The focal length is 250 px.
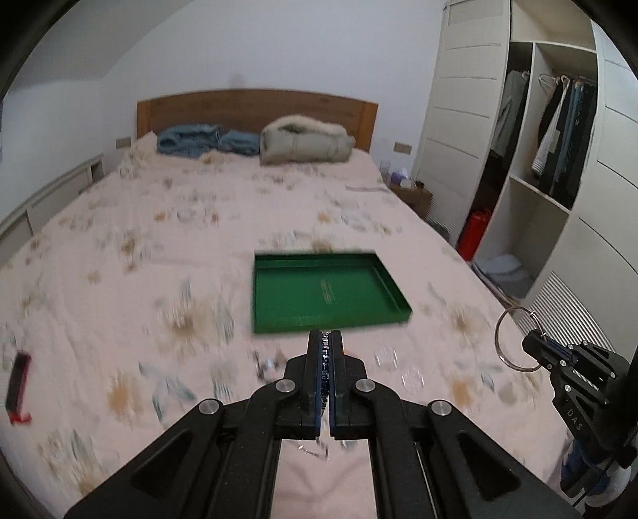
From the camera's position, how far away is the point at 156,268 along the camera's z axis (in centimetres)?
48.9

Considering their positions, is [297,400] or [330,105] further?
[330,105]

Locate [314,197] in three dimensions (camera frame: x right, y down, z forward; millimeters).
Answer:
(-41, -303, 968)

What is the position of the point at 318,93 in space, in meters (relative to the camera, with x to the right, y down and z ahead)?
(-0.039, -1.287, 1.436)

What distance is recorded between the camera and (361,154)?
1507mm

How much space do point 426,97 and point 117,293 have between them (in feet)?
7.598

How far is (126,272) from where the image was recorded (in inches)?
18.01

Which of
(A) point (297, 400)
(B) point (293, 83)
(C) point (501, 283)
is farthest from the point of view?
(B) point (293, 83)

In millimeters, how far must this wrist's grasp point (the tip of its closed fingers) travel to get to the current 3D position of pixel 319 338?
20

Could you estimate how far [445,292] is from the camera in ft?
1.865

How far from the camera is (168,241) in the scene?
581mm

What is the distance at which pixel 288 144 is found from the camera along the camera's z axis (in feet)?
4.011

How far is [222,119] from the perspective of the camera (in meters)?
1.413

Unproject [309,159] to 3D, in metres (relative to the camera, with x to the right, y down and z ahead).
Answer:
(-0.083, -0.640, 1.296)

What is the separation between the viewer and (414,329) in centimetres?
46.1

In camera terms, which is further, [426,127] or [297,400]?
[426,127]

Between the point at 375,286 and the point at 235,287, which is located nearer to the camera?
the point at 235,287

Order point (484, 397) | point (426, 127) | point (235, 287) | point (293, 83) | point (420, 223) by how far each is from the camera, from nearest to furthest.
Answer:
point (484, 397)
point (235, 287)
point (420, 223)
point (293, 83)
point (426, 127)

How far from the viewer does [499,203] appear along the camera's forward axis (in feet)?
3.860

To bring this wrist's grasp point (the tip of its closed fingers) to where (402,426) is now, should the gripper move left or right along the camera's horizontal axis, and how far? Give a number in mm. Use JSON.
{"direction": "right", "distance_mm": 23}

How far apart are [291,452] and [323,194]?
0.950 metres

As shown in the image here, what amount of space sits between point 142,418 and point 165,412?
0.135ft

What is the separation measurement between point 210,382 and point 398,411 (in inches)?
13.33

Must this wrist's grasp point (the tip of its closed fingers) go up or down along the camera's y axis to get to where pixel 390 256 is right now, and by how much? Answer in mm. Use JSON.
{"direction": "up", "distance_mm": 77}

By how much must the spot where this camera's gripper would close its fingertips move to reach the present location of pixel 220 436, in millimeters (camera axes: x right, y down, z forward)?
(-31, 16, -73)

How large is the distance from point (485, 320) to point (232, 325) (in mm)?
565

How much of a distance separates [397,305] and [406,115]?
72.87 inches
